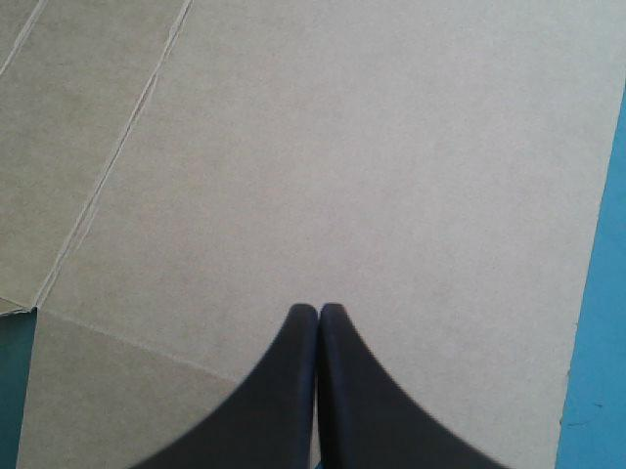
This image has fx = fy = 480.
Checking: how far is the lid panel at x=372, y=176 from my camera right now?
A: 28.8 centimeters
B: 52.7 centimeters
A
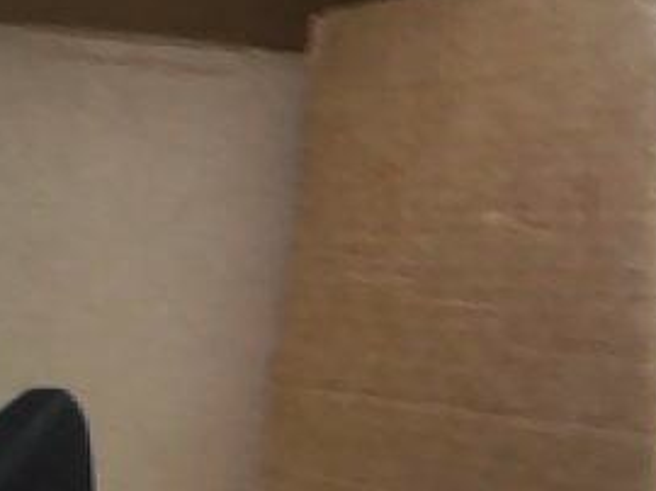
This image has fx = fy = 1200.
Checking: how far is the tray floor at x=15, y=295 from my camera right now?
A: 31.9 centimeters
B: 8.5 centimeters
C: 4.4 centimeters
D: 16.5 centimeters
A
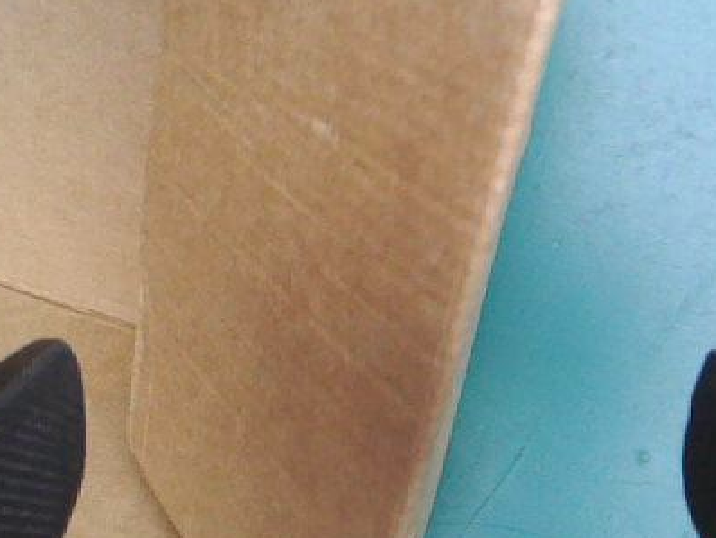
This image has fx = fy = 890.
Checking: how far is point x=565, y=94 from my camera right now?
A: 47.0 centimeters
B: 139.9 centimeters
C: 27.2 centimeters
D: 81.1 centimeters
C
